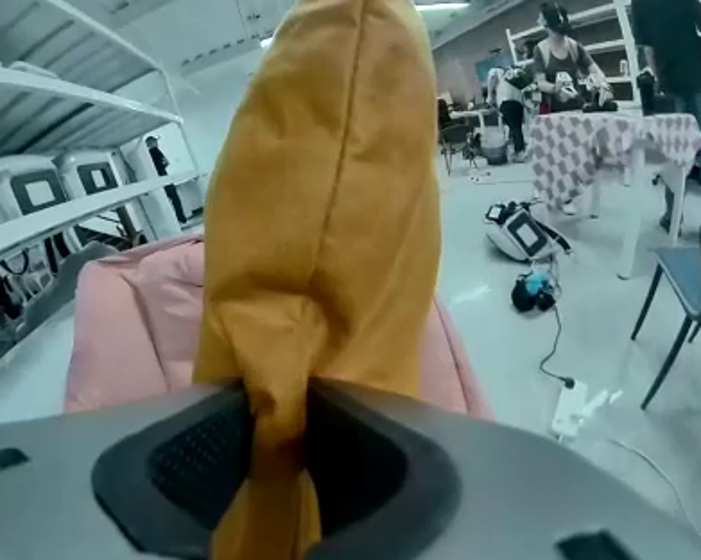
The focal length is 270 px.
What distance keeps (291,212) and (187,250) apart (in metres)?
0.44

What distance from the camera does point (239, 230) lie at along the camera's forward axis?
3.71 inches

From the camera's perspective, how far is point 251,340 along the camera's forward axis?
3.78 inches

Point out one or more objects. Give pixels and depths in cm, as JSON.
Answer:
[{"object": "orange fabric", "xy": [327, 209], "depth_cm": 9.7}]

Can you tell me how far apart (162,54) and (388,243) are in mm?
4653

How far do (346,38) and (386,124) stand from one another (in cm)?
4.2

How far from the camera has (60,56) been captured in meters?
0.56

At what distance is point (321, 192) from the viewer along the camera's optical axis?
9.6 centimetres

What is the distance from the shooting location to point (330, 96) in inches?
3.65

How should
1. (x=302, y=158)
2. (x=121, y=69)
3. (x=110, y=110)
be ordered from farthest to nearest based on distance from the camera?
(x=121, y=69) > (x=110, y=110) > (x=302, y=158)

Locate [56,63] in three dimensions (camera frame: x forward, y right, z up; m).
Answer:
(0.585, -1.421, 1.100)

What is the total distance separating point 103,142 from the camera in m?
1.13

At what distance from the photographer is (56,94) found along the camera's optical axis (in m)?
0.41

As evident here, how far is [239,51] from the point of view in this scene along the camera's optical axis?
3.17 meters

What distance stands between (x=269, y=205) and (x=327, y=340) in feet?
0.19

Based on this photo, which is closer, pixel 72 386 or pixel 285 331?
pixel 285 331

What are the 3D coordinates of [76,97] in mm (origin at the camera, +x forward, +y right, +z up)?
(501, -921, 635)

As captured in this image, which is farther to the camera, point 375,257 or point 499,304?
point 499,304
